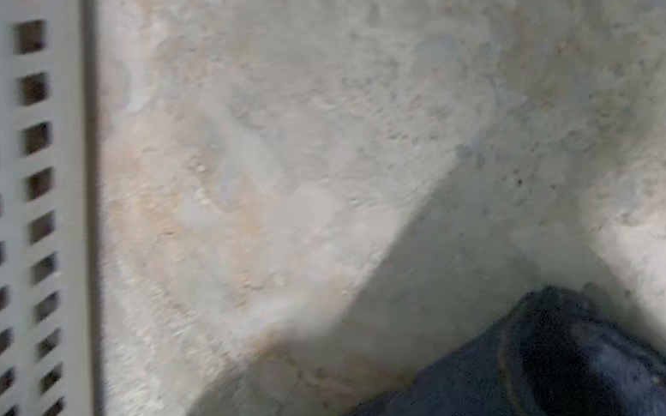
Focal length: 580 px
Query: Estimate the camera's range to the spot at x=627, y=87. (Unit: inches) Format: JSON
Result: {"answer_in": 3.5}
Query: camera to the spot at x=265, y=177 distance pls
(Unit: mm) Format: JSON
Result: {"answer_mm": 135}
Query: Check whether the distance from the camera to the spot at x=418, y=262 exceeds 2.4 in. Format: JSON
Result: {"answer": true}
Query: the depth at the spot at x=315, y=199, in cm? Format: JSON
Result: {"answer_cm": 12.9}
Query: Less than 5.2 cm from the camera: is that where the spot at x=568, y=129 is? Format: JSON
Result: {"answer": false}
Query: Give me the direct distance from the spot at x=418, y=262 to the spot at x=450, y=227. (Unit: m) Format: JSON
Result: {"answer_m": 0.011}
